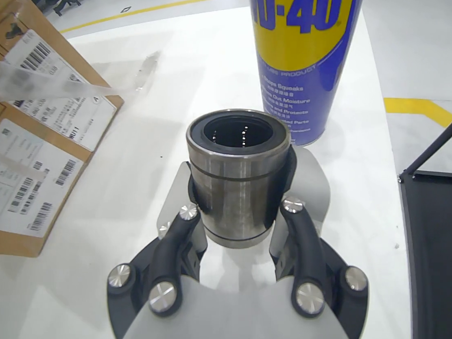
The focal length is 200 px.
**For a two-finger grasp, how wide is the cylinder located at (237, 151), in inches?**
Approximately 1.8in.

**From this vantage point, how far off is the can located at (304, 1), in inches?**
Approximately 3.5in.

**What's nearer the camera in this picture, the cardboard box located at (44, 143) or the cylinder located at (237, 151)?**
The cylinder is closer.

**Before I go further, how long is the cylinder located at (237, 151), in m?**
close to 0.080m

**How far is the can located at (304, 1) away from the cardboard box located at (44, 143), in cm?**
Around 27.6cm, point to point.

